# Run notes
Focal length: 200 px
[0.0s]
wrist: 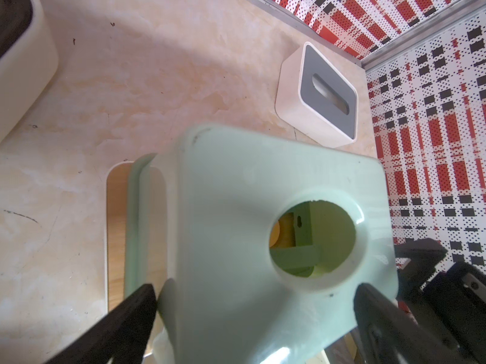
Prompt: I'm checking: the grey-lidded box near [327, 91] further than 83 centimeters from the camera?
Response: nope

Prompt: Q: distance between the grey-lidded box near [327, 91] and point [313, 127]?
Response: about 6.7 centimeters

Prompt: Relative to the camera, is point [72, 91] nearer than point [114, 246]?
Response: nope

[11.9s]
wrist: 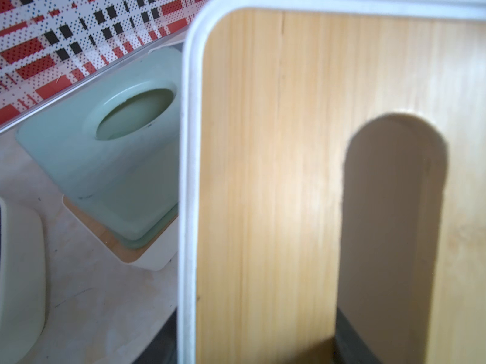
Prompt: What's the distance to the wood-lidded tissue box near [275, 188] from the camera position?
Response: about 6.2 centimeters

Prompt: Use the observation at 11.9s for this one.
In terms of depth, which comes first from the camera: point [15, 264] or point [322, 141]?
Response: point [322, 141]

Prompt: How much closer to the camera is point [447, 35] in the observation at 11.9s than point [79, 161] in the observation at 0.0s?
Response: 16.2 centimeters

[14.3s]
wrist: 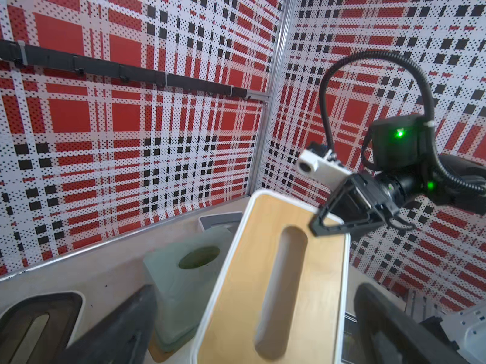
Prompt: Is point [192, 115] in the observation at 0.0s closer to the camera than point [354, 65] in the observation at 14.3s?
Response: yep

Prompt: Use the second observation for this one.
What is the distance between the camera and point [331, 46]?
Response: about 5.9 centimeters

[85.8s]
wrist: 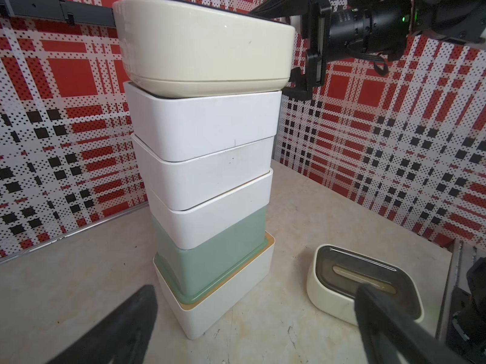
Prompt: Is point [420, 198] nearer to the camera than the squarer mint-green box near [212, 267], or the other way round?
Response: the squarer mint-green box near [212, 267]

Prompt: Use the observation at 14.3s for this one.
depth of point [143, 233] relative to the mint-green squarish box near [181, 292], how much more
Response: about 37.0 centimeters

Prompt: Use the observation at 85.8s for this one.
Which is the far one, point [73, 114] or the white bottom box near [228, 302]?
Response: point [73, 114]

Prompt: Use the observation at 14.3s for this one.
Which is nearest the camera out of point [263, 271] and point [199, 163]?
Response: point [263, 271]

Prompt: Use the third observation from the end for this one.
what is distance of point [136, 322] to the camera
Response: about 29.1 centimeters

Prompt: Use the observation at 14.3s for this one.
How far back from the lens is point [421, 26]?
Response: about 53.3 centimeters

